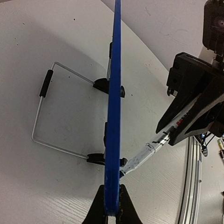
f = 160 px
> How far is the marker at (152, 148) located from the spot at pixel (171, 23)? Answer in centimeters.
I'd say 67.5 cm.
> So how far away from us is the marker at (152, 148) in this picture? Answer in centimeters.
Estimated at 11.2 cm.
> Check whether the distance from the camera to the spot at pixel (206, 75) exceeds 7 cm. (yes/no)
yes
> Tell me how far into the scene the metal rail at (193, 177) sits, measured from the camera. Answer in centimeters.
About 43.9 cm.
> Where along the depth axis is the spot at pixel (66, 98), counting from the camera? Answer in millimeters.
The depth is 282 mm.
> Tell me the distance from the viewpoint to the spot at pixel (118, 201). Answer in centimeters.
I'd say 7.0 cm.
